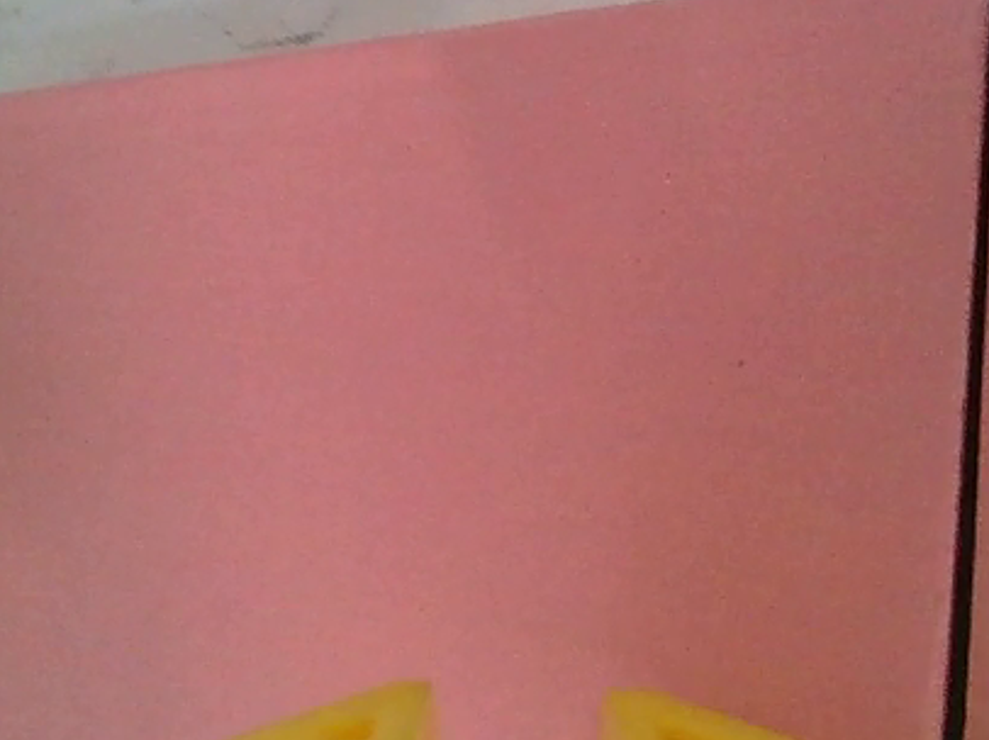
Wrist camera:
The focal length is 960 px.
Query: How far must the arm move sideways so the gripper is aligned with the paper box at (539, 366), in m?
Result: right: 0.002 m
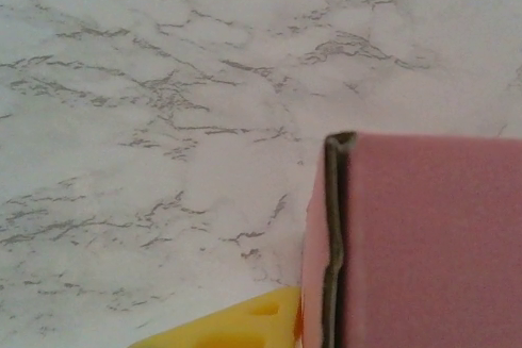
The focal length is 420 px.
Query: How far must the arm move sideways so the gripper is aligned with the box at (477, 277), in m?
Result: right: 0.020 m
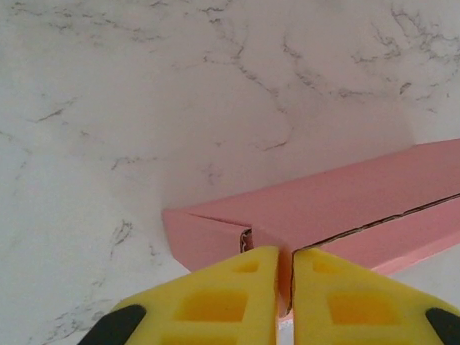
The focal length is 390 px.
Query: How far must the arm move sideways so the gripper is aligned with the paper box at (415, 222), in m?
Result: right: 0.044 m
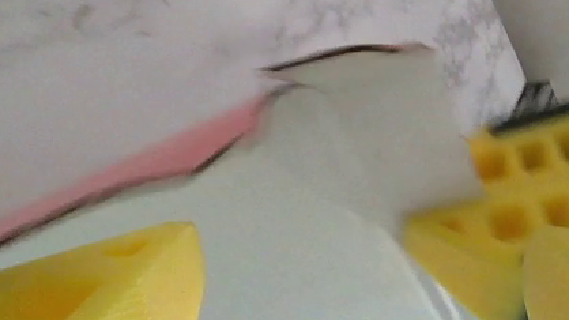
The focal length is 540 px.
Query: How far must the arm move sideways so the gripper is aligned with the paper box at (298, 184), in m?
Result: left: 0.016 m
